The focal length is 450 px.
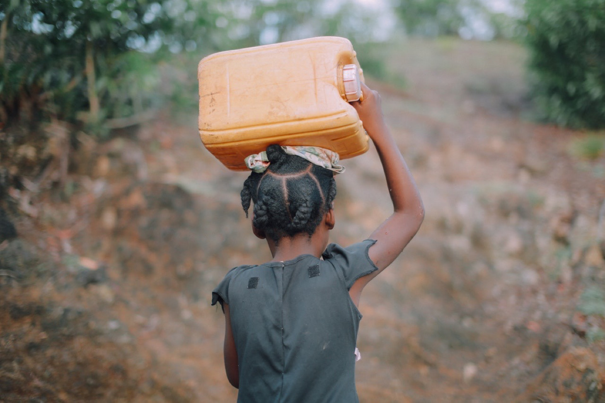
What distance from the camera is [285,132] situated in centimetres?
165

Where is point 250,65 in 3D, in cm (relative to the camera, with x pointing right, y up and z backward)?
(-20, 51, -171)

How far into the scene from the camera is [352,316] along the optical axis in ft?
5.36

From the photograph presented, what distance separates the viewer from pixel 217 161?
5539mm

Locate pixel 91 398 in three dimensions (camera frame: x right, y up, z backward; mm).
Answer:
(-1412, -1320, -3033)

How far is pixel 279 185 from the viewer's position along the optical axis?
67.4 inches

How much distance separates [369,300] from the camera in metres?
4.50

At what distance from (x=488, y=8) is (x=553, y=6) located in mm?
6842

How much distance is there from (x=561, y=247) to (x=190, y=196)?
408cm

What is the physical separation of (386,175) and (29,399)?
2.58m

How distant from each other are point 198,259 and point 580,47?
5754 millimetres

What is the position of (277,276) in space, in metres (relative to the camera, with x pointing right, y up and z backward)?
(-0.09, -0.28, -1.67)

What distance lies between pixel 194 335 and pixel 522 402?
8.70 feet

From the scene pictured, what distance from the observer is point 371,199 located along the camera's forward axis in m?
5.54

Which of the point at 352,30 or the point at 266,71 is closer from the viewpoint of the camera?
the point at 266,71

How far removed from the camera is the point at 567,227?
5.12 meters

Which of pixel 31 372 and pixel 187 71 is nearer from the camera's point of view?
pixel 31 372

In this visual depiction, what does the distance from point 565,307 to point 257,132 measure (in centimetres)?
377

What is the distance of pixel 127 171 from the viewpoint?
186 inches

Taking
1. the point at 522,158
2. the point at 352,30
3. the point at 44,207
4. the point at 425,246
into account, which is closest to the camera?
the point at 44,207

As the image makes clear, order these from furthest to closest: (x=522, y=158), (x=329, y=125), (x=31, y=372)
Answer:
(x=522, y=158), (x=31, y=372), (x=329, y=125)

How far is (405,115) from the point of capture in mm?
7172

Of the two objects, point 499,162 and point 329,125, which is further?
point 499,162
